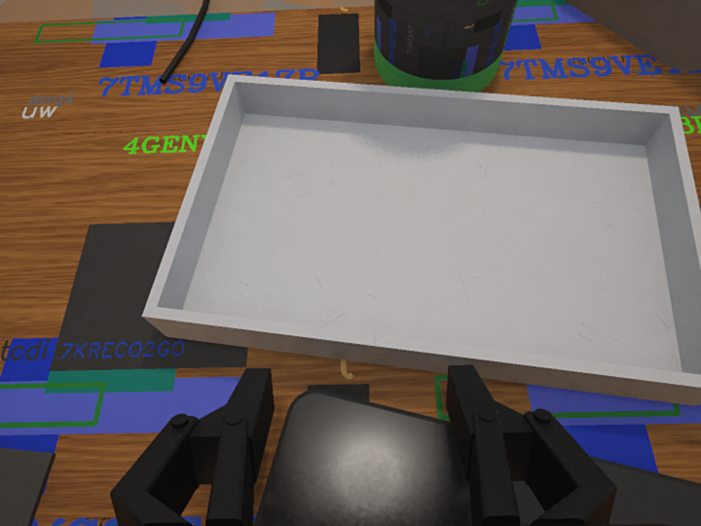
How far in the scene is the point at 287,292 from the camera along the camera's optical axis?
205 mm

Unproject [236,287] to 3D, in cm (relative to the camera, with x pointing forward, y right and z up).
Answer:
(20.7, -4.9, -1.1)

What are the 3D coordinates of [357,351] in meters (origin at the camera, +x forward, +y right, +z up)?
(0.179, 0.003, -0.033)

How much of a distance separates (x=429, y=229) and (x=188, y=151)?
0.130m

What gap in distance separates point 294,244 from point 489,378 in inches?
3.92

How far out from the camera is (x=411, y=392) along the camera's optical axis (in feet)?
0.613

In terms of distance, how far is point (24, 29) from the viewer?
0.295m

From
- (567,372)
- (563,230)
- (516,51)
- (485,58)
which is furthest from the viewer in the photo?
(516,51)

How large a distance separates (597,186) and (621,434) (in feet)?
0.360

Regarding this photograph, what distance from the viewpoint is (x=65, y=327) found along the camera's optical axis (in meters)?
0.205

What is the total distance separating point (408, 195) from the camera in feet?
0.737

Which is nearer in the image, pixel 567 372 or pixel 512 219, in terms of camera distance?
pixel 567 372

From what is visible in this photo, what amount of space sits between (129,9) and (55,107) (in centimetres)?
8.5

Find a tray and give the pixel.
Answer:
[444, 236]

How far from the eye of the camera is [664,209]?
20.8cm

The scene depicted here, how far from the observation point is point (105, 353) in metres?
0.199

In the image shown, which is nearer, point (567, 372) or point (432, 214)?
point (567, 372)

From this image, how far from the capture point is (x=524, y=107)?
222 mm
